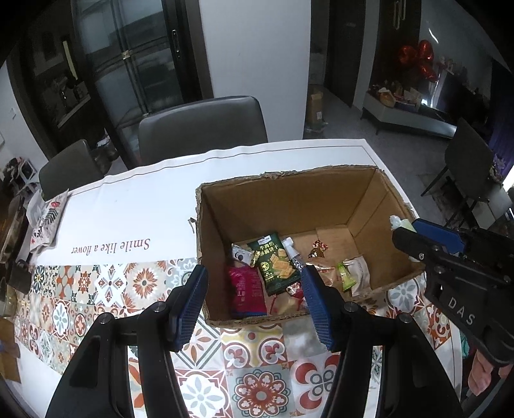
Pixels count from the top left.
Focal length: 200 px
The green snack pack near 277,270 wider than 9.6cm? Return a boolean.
False

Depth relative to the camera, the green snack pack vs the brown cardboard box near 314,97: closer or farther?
closer

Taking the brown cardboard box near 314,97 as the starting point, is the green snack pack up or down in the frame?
down

